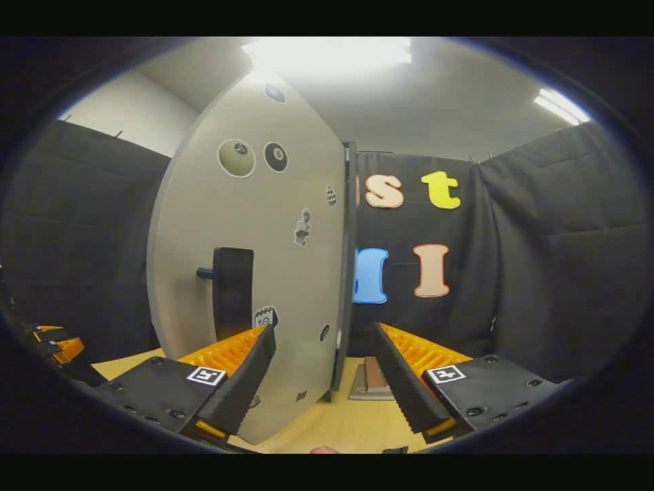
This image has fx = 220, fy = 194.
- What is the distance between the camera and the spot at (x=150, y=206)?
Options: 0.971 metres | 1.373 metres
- 0.971 metres
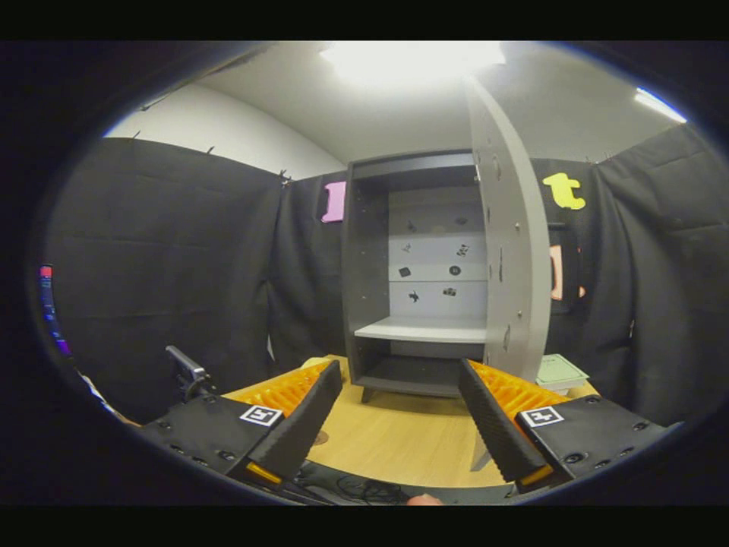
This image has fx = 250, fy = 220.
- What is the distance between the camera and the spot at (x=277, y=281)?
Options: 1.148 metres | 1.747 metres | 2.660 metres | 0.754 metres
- 1.148 metres
